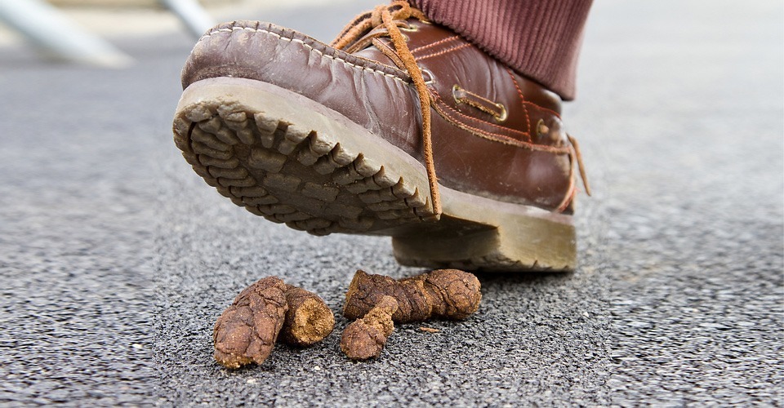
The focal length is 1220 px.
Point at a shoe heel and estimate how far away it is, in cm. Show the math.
Location: (492, 239)
Endpoints: (392, 239), (575, 239)
Size in the image = 575 − 392 = 183 px
Actual size ≈ 12.3 cm
Depth = focal length × actual size ÷ size in the image = 1220 × 12.3 ÷ 183 = 82.0 cm
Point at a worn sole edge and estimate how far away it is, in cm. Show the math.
Location: (360, 169)
Endpoints: (177, 113), (572, 267)
Size in the image = √((572 − 177)² + (267 − 113)²) = 424 px
Actual size ≈ 25.0 cm
Depth = focal length × actual size ÷ size in the image = 1220 × 25.0 ÷ 424 = 71.9 cm
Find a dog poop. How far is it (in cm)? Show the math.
Location: (416, 295)
Endpoints: (346, 295), (480, 294)
Size in the image = √((480 − 346)² + (295 − 294)²) = 134 px
Actual size ≈ 8.3 cm
Depth = focal length × actual size ÷ size in the image = 1220 × 8.3 ÷ 134 = 75.6 cm
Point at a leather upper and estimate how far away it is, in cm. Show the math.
Location: (385, 100)
Endpoints: (208, 32), (571, 156)
Size in the image = √((571 − 208)² + (156 − 32)²) = 384 px
Actual size ≈ 24.9 cm
Depth = focal length × actual size ÷ size in the image = 1220 × 24.9 ÷ 384 = 79.1 cm
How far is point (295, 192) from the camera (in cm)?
72.6
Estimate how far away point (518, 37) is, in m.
0.831
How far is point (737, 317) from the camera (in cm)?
77.5
